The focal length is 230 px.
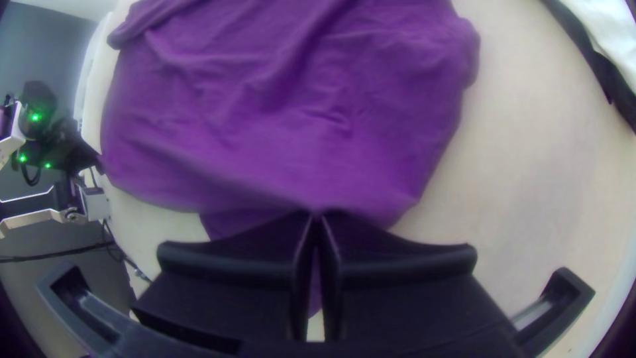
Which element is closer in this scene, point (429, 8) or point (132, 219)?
point (429, 8)

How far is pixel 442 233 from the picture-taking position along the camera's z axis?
0.450 feet

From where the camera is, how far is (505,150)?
0.400 ft

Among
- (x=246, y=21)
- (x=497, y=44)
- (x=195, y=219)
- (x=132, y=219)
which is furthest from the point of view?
(x=132, y=219)

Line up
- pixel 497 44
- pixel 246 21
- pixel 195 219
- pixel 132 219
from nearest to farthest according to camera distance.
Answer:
1. pixel 497 44
2. pixel 246 21
3. pixel 195 219
4. pixel 132 219

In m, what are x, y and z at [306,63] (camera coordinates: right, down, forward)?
(-0.009, -0.063, 0.153)

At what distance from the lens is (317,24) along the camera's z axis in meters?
0.147

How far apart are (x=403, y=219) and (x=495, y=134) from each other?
0.300ft

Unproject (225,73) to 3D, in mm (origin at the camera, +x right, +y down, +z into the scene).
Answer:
(-79, -67, 175)

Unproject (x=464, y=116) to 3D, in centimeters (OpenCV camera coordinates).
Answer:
(10.1, -2.5, 13.3)

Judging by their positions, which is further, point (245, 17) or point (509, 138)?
point (245, 17)

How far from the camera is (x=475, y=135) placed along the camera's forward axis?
130mm

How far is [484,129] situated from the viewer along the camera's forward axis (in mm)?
128

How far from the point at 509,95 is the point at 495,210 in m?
0.085

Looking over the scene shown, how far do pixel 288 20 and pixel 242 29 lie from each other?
0.047m

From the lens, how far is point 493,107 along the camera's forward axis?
0.410ft

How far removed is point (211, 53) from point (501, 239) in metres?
0.294

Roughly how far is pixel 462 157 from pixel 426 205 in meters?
0.042

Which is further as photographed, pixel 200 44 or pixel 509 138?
pixel 200 44

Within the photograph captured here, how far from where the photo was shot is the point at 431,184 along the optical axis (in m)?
0.141

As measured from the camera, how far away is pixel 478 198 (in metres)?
0.129

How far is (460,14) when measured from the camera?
0.425 feet

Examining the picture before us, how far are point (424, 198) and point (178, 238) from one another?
10.53 inches
